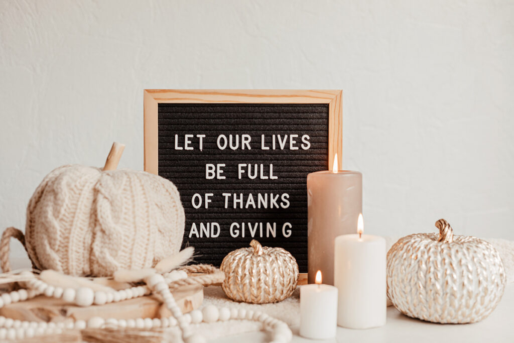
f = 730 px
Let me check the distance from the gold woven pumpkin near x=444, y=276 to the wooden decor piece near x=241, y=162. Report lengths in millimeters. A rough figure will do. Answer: Estimated: 337 millimeters.
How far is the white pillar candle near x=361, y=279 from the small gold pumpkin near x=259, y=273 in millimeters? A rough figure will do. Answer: 127 millimeters or so.
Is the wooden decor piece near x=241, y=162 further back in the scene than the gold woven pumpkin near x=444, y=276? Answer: Yes.
